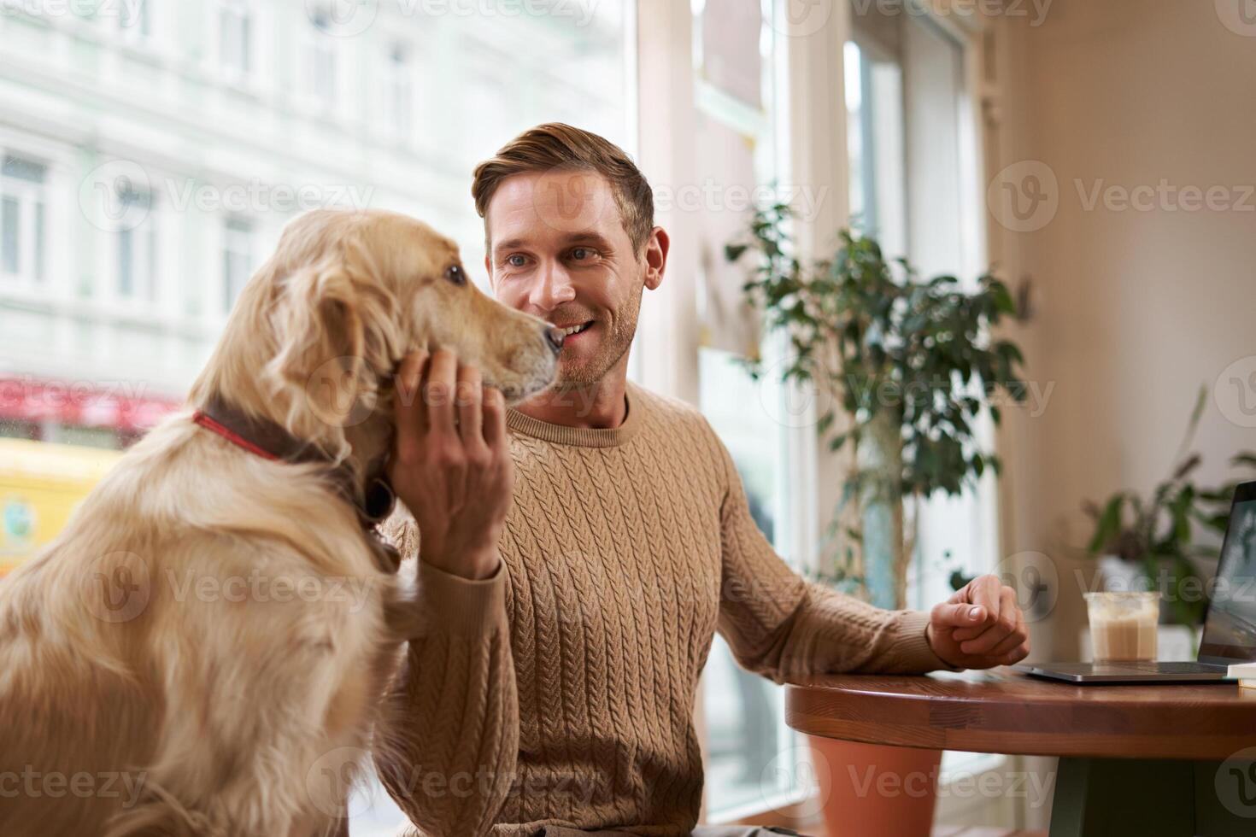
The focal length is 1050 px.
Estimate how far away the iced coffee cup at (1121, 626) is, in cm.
152.0
